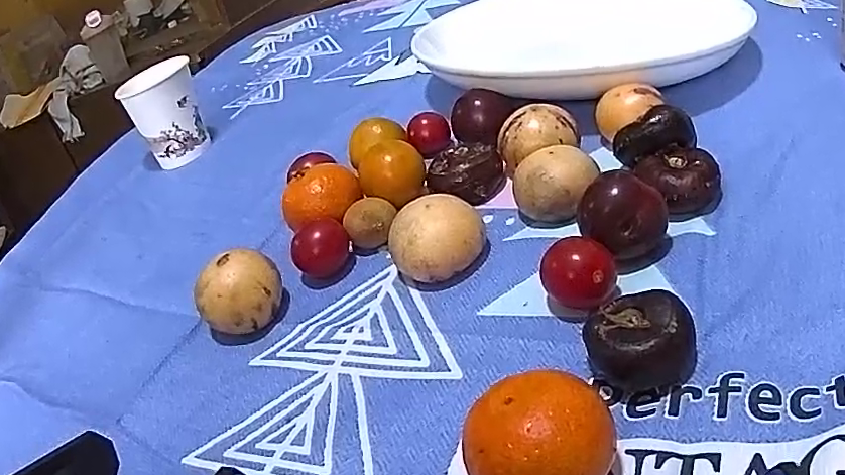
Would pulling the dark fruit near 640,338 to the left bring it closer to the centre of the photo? yes
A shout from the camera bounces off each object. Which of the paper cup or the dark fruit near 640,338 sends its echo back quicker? the dark fruit
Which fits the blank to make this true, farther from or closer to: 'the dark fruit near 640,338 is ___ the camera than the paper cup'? closer to
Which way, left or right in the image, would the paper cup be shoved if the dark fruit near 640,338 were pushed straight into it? left
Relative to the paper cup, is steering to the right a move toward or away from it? away from
